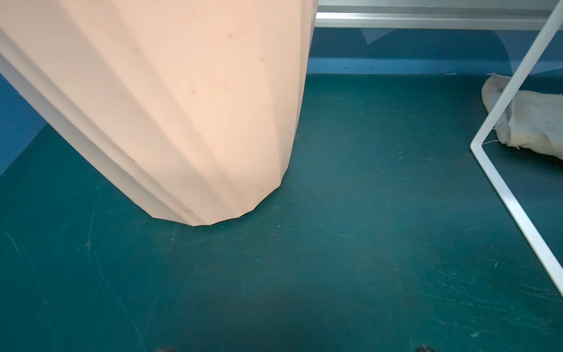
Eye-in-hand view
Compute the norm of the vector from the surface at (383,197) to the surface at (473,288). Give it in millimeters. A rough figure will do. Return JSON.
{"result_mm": 86}

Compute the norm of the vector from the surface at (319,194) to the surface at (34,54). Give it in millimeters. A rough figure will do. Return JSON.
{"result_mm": 173}

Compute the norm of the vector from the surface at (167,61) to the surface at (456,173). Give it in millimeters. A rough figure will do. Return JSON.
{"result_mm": 241}

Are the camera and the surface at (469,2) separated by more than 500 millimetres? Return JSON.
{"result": false}

